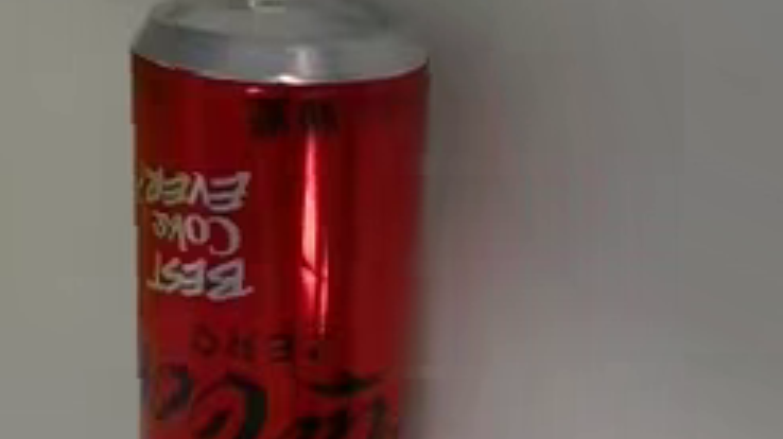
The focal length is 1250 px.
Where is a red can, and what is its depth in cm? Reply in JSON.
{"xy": [278, 179], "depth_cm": 20.1}
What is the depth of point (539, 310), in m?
0.24
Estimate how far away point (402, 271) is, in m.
0.22
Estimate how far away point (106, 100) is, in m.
0.28
